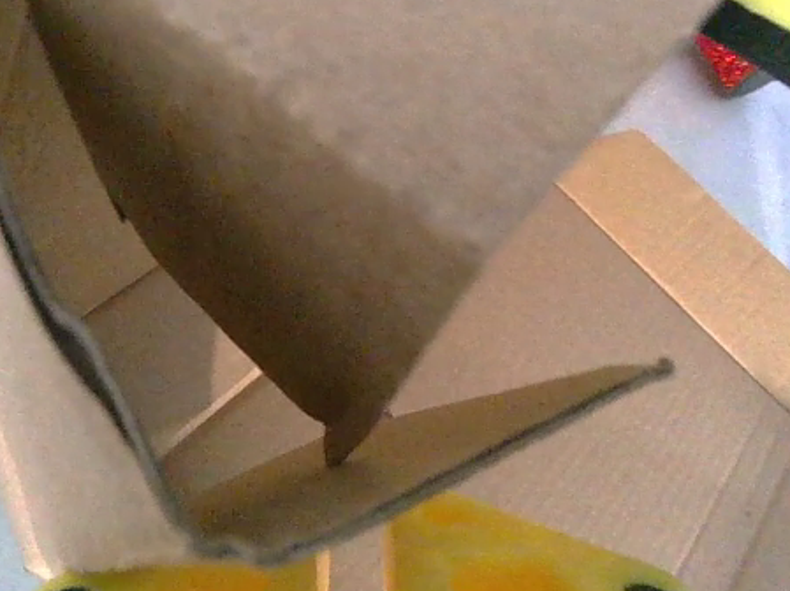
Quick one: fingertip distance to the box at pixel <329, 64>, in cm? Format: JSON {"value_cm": 7}
